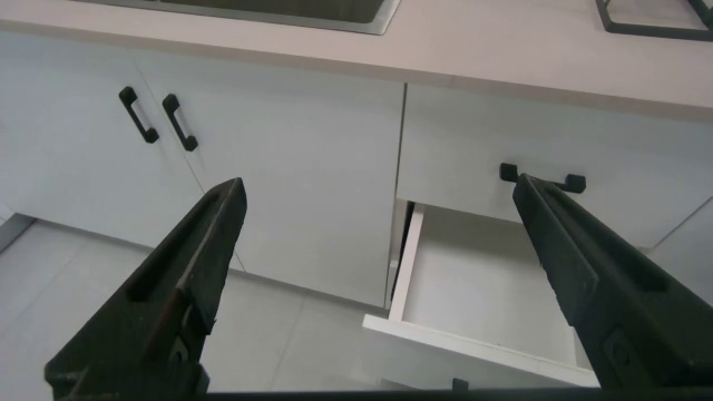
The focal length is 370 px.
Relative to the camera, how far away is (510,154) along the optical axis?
413mm

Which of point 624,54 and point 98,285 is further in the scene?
point 98,285

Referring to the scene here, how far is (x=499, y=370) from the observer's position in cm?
41.5

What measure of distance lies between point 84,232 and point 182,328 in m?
1.19

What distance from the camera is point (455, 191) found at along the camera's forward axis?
19.05 inches

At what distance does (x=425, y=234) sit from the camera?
2.272 feet

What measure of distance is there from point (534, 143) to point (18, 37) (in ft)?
2.23

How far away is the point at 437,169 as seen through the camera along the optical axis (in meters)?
0.46

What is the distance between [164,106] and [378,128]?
0.29 meters

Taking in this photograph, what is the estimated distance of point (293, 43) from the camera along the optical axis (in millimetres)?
390

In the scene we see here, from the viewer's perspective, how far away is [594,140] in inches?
14.62

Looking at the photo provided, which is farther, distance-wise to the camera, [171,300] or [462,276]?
[462,276]

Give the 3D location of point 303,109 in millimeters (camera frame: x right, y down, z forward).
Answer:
(-58, -118, 445)

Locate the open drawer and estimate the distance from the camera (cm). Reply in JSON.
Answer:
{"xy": [479, 295], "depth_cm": 61.4}

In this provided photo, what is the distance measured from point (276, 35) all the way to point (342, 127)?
0.417 feet

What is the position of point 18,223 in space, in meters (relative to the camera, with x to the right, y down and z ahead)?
(-0.942, 0.051, 1.023)

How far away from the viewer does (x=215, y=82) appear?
17.79 inches

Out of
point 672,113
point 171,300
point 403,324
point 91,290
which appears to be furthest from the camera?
point 91,290
